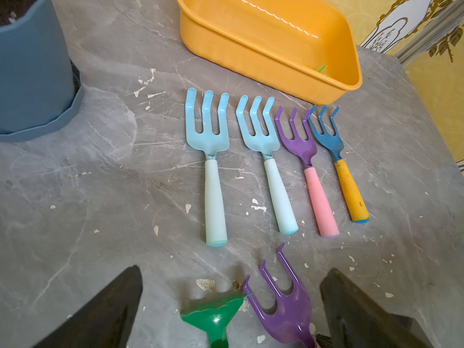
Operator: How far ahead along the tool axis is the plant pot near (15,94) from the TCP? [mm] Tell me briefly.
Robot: Around 112 millimetres to go.
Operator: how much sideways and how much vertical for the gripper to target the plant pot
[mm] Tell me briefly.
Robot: I'd say 182 millimetres to the left and 66 millimetres up.
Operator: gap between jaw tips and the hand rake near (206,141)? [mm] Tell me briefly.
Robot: It's 210 millimetres.
